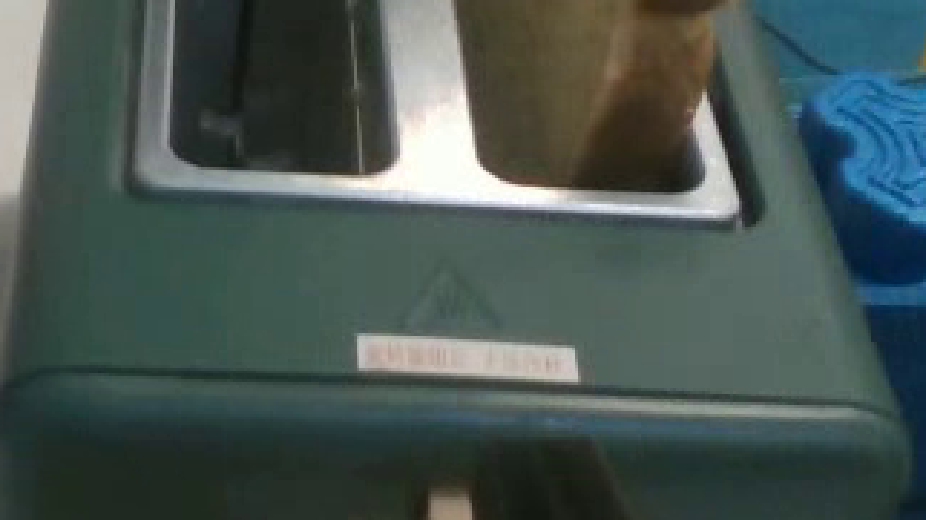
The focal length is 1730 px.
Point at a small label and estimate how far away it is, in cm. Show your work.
Pixel: (447, 357)
Endpoints: (357, 351), (575, 365)
Size in pixels = √((575 − 357)² + (365 − 351)²) = 218 px
Physical size ≈ 2.9 cm
Depth = focal length × physical size ÷ size in pixels = 1730 × 2.9 ÷ 218 = 23.0 cm
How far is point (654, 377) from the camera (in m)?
0.233
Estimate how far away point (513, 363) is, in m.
0.232
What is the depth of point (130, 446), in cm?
22.6
